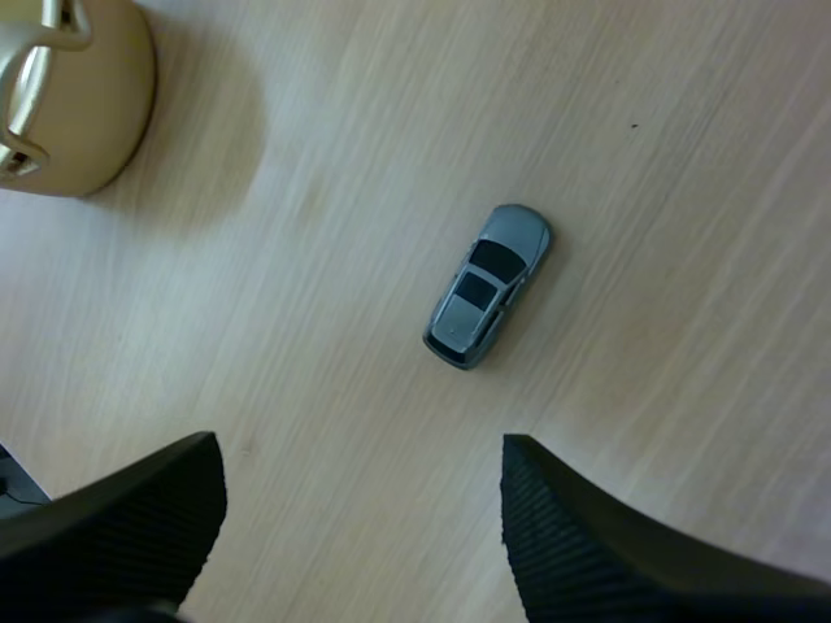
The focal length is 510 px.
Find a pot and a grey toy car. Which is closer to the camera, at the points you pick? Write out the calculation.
Pot: pixel (75, 57), depth: about 23.1 cm
Grey toy car: pixel (512, 245), depth: about 18.5 cm
Depths: 18.5 < 23.1
Closer to the camera: grey toy car
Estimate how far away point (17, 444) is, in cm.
34.4
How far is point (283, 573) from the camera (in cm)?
24.8
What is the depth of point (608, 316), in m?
0.188
